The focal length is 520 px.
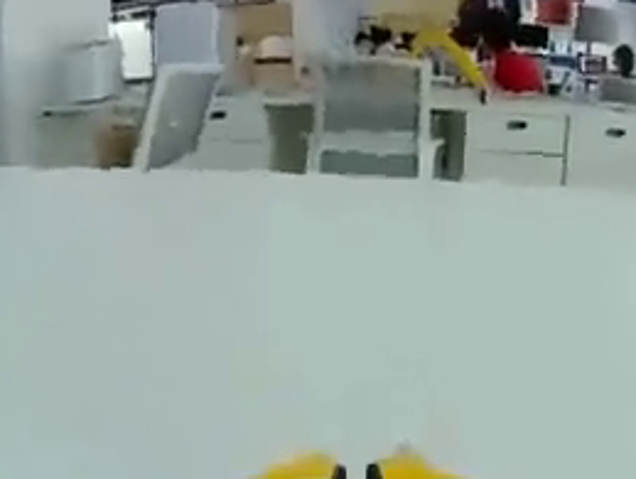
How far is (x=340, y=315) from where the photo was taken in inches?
13.21

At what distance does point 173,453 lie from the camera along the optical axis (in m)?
0.210

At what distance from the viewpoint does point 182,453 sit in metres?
0.211

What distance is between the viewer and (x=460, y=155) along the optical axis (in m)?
2.032

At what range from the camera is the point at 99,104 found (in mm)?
2193

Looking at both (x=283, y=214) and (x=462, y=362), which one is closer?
(x=462, y=362)

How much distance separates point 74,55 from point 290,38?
1.217 meters

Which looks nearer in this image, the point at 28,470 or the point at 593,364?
the point at 28,470

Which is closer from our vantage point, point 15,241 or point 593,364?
point 593,364

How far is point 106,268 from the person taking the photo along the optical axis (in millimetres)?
405

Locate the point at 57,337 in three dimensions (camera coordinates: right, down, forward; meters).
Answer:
(-0.166, 0.064, 0.298)

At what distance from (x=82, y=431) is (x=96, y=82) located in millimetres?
2364

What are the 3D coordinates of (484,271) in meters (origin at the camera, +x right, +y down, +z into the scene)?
(0.133, 0.027, 0.400)

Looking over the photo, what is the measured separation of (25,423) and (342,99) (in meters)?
1.891

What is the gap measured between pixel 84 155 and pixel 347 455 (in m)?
3.138

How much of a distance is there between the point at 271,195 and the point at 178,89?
81.2cm

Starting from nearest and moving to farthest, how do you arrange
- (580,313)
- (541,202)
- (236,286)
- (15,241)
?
(580,313), (236,286), (15,241), (541,202)

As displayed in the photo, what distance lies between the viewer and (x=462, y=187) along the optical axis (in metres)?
0.666

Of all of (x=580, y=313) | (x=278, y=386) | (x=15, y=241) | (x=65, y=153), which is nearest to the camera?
(x=278, y=386)

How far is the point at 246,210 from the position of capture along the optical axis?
1.865ft

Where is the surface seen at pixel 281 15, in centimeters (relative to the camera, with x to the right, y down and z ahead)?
(-21.9, -124.3, 271.0)

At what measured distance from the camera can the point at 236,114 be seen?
2105 millimetres

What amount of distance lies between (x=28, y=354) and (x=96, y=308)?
0.069 m
